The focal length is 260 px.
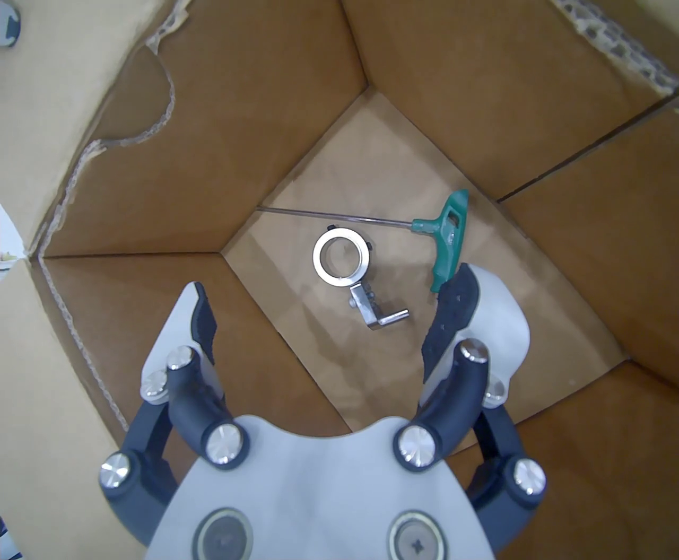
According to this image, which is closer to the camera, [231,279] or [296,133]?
[296,133]

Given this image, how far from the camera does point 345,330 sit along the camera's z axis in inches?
9.13

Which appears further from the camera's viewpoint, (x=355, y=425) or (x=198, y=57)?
(x=355, y=425)

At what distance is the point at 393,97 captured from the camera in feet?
0.633

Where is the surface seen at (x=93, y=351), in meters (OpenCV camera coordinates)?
(-0.131, 0.047, 0.131)

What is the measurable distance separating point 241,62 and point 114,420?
20.1 centimetres

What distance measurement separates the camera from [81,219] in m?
0.139

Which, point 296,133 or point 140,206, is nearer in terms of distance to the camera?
point 140,206

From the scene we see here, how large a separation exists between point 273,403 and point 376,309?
0.112 meters

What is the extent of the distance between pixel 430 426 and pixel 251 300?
22.5cm

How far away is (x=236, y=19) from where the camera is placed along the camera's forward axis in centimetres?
11.2

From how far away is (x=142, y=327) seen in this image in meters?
0.161

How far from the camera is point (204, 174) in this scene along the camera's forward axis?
0.576 feet

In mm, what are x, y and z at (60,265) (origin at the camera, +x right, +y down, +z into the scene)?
(-165, 0, 143)

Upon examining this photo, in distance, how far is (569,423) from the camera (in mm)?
152

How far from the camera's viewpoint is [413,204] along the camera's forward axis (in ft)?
0.668

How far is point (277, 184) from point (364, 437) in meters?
0.227
